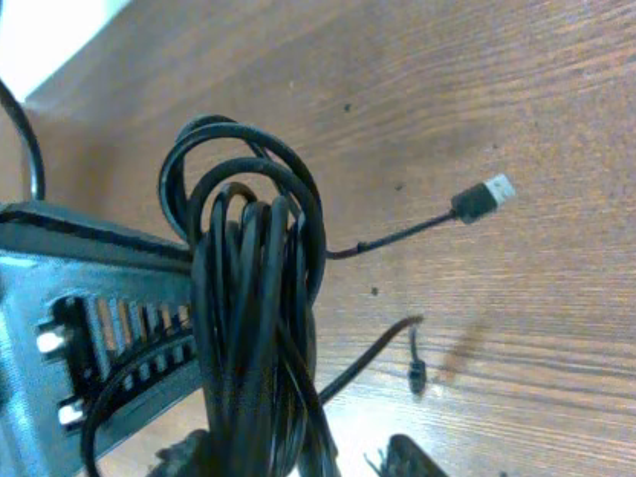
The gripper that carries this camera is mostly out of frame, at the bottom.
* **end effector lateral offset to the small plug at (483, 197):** 10.6cm to the right
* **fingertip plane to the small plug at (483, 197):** 21.8cm
